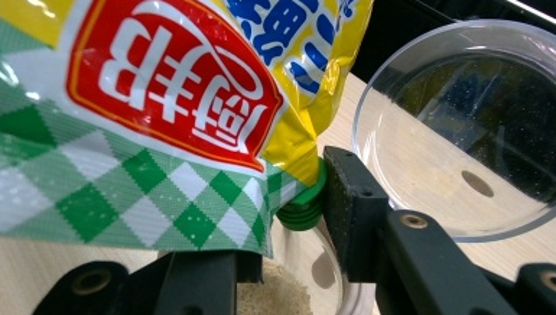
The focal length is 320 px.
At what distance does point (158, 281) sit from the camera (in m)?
0.064

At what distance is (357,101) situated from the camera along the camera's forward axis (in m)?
0.510

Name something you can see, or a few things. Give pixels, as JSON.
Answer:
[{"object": "clear bowl", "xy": [467, 130]}]

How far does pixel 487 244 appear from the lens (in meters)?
0.352

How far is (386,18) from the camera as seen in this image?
1.780m

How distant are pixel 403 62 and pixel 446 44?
0.017 metres

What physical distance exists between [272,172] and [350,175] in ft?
0.073

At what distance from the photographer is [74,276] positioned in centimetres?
5.7

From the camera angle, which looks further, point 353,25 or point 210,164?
point 353,25

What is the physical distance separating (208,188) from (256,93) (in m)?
0.024

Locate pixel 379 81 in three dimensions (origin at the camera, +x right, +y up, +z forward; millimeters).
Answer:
(45, 34, 141)

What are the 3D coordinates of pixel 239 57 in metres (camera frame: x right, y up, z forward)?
(-0.008, 0.020, 0.063)

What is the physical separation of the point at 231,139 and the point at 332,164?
0.123ft

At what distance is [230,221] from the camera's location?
0.209 ft

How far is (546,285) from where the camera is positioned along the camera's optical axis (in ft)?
0.193

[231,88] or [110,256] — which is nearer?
[231,88]

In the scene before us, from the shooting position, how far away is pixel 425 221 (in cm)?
7.4

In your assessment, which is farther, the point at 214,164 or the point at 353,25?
the point at 353,25
